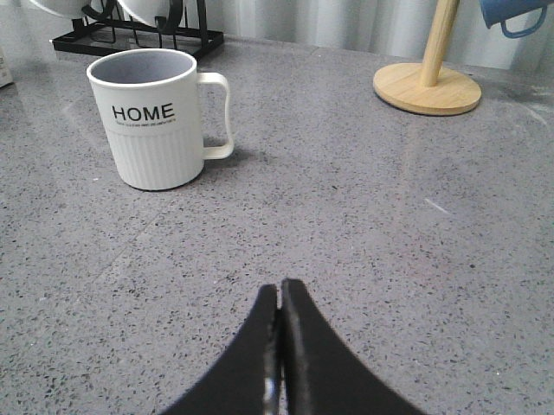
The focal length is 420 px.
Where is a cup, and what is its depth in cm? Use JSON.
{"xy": [144, 88], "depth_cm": 29.6}
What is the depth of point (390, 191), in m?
0.362
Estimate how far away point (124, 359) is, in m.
0.235
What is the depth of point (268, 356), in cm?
7.9
